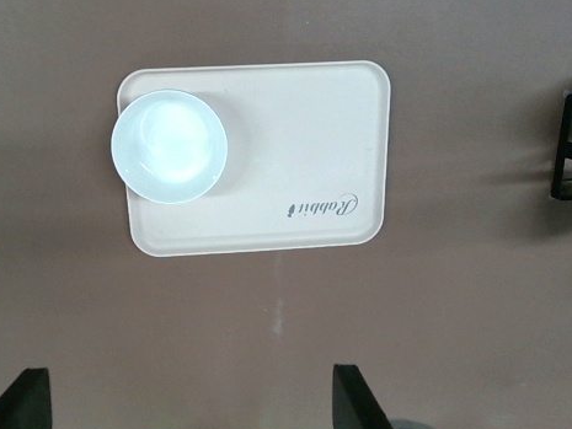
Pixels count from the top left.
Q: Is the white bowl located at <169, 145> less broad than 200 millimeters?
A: Yep
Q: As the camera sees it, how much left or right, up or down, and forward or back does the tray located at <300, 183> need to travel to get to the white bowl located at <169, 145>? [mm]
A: left by 152 / up by 41 / back by 40
